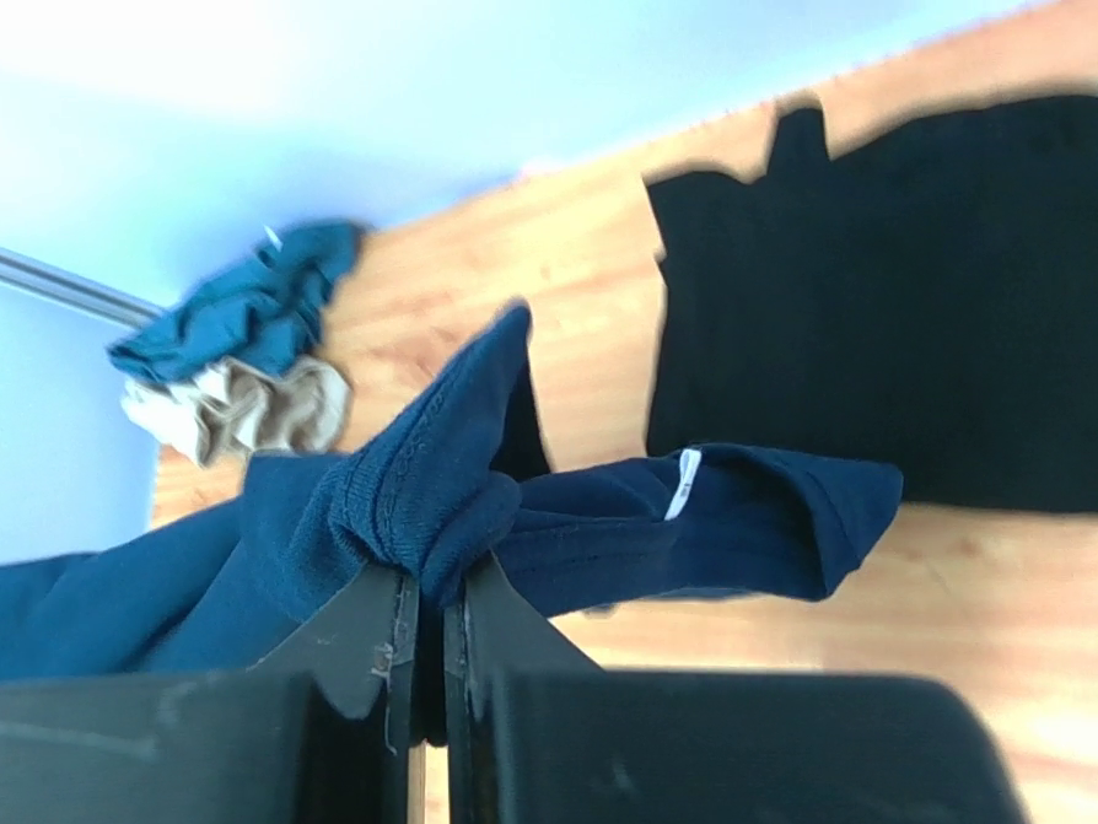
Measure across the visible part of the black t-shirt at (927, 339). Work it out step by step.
Physical size ≈ 20.1 cm
Edges: (916, 499), (943, 113)
Size in pixels = sqrt((943 - 916)^2 + (499 - 113)^2) = 387 px
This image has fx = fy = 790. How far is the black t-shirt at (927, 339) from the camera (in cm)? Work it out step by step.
Depth = focal length * physical size / size in pixels = 790 * 20.1 / 387 = 41.0 cm
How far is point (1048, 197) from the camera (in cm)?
36.7
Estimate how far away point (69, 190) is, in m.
0.780
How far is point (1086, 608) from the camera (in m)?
0.406
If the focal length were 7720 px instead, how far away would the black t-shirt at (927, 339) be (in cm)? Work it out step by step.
Depth = focal length * physical size / size in pixels = 7720 * 20.1 / 387 = 401.0 cm
